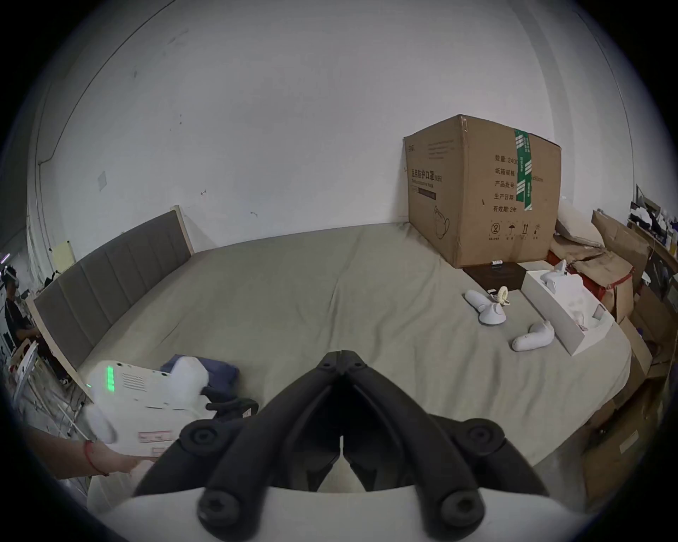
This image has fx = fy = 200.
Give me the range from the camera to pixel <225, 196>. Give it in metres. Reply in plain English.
The camera is 1.068 meters from pixel <225, 196>.
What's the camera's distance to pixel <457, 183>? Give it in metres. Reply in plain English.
Maybe 0.514 meters.
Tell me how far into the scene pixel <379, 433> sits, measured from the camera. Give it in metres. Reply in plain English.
0.058 meters or so.
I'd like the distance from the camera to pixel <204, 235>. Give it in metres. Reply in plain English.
About 1.187 meters.
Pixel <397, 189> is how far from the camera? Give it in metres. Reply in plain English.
Looks like 1.056 meters.
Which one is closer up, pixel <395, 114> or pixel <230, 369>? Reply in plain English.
Pixel <230, 369> is closer.
